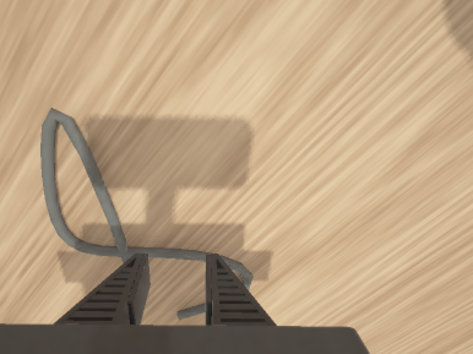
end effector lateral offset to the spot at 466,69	Right: 12.5 centimetres.
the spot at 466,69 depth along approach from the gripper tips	3.7 centimetres.
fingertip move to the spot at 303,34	Right: 5.1 centimetres, up: 9.0 centimetres and forward: 3.3 centimetres.
